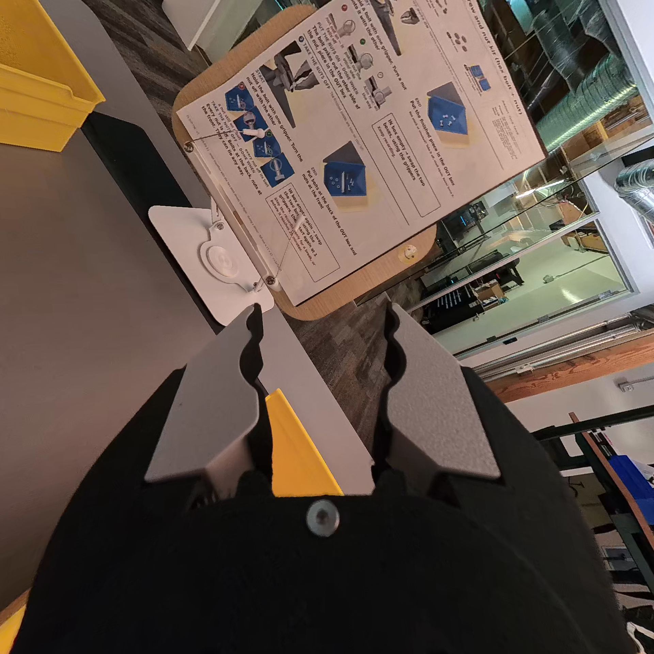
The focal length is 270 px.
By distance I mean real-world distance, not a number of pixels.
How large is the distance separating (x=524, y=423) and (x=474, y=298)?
2142 millimetres

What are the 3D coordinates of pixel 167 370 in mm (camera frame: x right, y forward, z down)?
(-201, 345, 54)

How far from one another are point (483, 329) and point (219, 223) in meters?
4.442

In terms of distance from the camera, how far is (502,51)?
4.394 meters

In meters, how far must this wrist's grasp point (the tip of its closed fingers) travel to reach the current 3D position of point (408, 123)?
0.314

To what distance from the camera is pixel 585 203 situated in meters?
3.255

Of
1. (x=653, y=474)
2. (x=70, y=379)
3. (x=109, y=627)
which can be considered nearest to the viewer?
(x=109, y=627)

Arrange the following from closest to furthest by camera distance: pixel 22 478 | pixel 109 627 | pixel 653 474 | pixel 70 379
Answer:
pixel 109 627, pixel 22 478, pixel 70 379, pixel 653 474

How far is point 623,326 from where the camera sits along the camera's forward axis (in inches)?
138.44

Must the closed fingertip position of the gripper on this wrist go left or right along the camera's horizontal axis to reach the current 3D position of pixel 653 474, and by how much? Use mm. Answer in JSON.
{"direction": "right", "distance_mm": 1798}

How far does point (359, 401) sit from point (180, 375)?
2106mm

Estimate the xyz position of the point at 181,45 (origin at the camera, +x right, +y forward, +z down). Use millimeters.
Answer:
(-1273, 2399, -2465)

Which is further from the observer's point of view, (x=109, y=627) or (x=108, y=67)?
(x=108, y=67)

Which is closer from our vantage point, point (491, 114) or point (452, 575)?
point (452, 575)

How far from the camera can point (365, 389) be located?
226.2 centimetres

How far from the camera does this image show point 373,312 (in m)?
3.279

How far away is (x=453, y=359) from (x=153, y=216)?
48.7 cm

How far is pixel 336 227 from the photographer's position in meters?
0.357

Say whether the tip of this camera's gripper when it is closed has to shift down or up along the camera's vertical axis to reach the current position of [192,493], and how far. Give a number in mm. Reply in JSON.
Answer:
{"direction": "down", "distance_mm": 48}

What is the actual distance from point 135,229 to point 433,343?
45.4cm

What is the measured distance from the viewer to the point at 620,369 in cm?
218.1

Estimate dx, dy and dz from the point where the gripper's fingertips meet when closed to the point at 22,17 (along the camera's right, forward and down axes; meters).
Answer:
(-0.338, 0.153, -0.333)

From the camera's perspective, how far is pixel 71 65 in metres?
0.309

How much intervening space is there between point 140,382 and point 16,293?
137 mm

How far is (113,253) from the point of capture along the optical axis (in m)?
0.354

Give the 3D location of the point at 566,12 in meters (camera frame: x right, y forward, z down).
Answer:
(2.031, 2.326, -2.666)

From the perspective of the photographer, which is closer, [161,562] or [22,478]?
[161,562]
